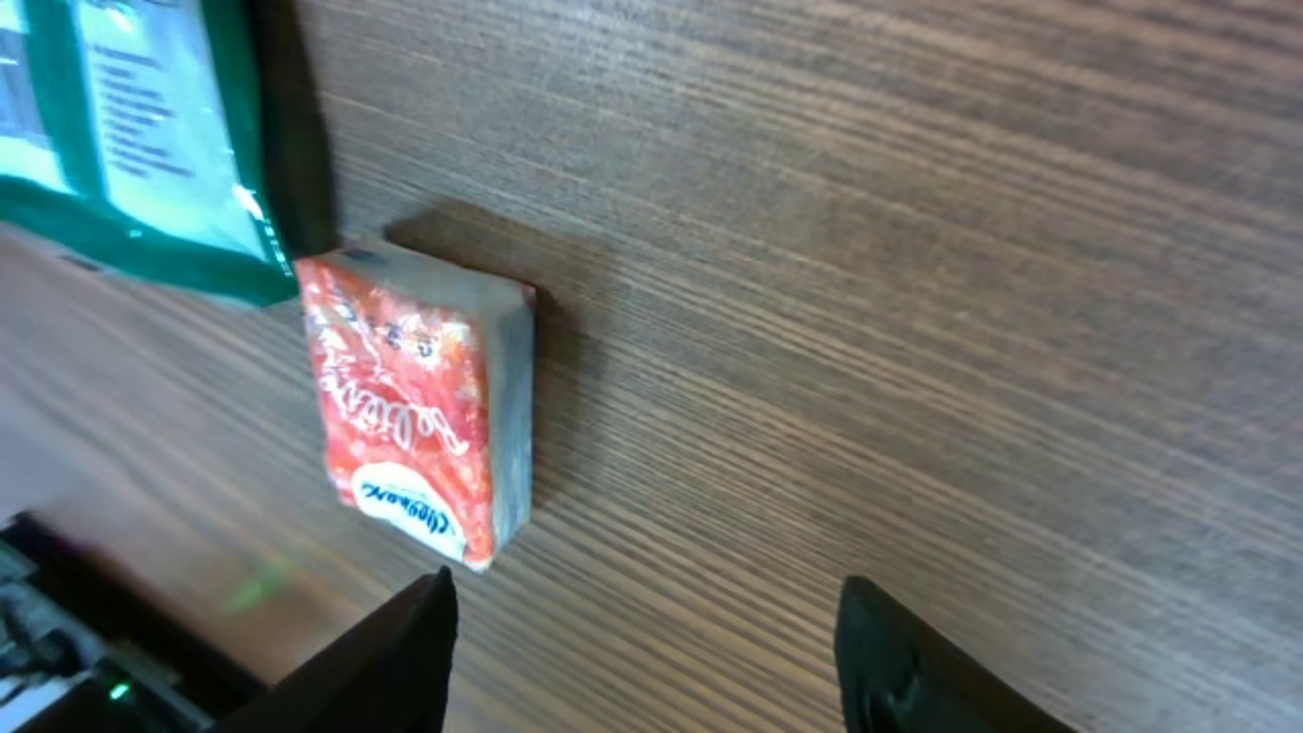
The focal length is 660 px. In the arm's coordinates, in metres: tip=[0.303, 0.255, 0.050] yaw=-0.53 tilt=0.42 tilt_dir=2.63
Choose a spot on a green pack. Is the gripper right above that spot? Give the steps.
Green pack: at (133, 182)
Going straight down, the gripper lands at: (757, 418)
Offset right in the picture ≈ -0.174 m
Offset up in the picture ≈ 0.040 m
Picture right, in the arm's axes = (cos(yaw), sin(yaw)) = (cos(-0.53), sin(-0.53)) = (0.863, -0.506)
Picture up, in the arm's axes = (-sin(yaw), cos(yaw)) = (0.506, 0.863)
Move = offset right × picture right + offset up × picture up = -0.174 × (0.863, -0.506) + 0.040 × (0.506, 0.863) = (-0.130, 0.123) m
New position = tip + move = (0.303, 0.255) + (-0.130, 0.123) = (0.173, 0.378) m
Distance to move = √((-0.130)² + 0.123²) = 0.179 m
Lined up (within 0.02 m)? 0.179 ≥ 0.02, so no
